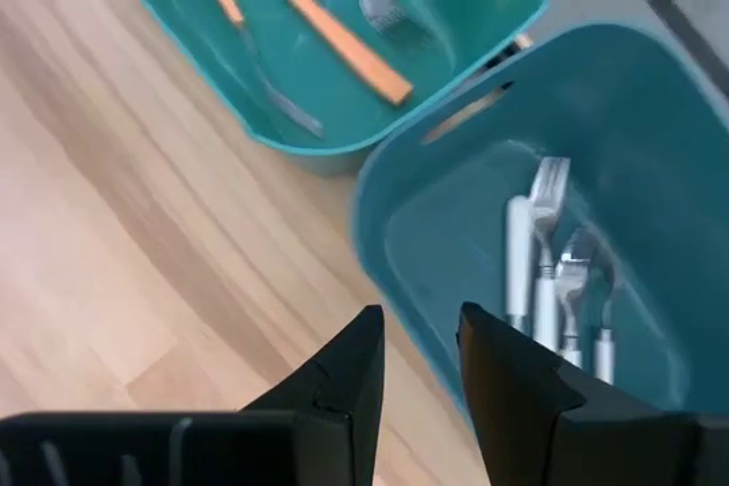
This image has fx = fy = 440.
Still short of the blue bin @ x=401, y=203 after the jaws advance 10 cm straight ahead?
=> yes
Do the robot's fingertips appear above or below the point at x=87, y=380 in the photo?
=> above
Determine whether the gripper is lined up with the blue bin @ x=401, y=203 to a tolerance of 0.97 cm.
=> no
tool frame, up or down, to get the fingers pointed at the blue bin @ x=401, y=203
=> down
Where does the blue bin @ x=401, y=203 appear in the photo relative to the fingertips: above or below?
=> above
